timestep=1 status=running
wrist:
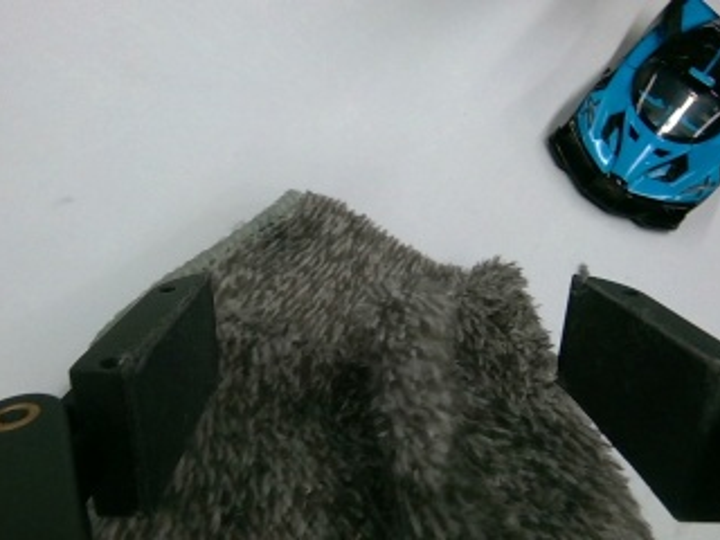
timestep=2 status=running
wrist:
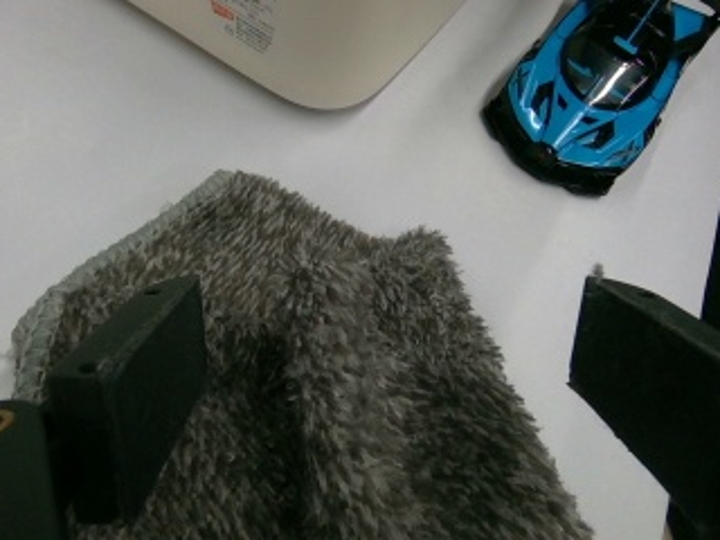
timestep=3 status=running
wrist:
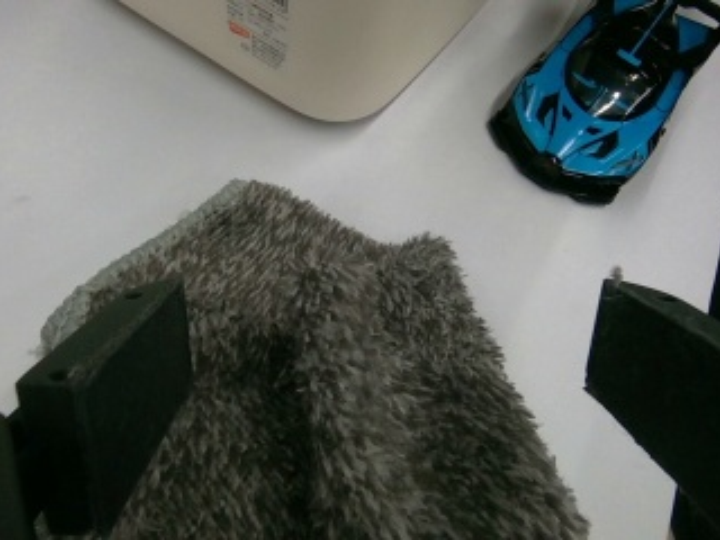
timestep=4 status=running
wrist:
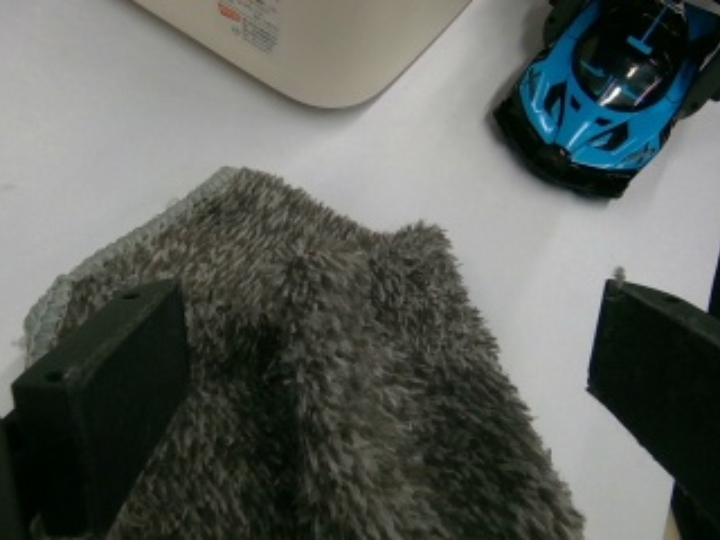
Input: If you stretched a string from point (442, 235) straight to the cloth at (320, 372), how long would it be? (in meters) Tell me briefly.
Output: Roughly 0.070m in a straight line.
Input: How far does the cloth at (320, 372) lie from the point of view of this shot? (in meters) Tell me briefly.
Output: It's roughly 0.098m from the lens.
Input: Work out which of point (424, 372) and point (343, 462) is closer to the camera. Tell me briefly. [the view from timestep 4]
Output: Point (343, 462) is nearer.
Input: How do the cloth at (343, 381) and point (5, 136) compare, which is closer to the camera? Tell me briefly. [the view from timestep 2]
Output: The cloth at (343, 381) sits closer.
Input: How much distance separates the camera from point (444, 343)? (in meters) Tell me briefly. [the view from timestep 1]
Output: About 0.102m from the camera.
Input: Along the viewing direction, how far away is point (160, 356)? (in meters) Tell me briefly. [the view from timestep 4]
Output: Point (160, 356) sits about 0.082m away.
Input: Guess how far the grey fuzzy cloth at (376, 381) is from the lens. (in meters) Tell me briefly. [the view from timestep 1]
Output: Roughly 0.100m.
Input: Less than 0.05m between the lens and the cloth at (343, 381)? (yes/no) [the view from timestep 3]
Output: no
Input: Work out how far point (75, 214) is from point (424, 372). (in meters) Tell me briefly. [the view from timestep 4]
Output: Just about 0.136m.
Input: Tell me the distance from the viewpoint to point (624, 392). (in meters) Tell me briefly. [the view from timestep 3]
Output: 0.087m.
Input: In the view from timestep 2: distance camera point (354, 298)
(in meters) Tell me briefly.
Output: That's 0.107m.
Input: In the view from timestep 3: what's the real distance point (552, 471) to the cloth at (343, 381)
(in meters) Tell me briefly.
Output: About 0.056m apart.
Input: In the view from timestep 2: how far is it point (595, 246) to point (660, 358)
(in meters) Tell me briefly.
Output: Roughly 0.148m in a straight line.
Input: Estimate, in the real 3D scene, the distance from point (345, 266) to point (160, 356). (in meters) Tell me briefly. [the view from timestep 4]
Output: Roughly 0.045m.
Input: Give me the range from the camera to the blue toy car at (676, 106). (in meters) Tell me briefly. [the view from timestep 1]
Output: Roughly 0.218m.
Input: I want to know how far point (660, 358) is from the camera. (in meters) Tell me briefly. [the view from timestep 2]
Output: 0.076m from the camera.
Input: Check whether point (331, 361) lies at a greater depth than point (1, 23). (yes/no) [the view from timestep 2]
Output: no
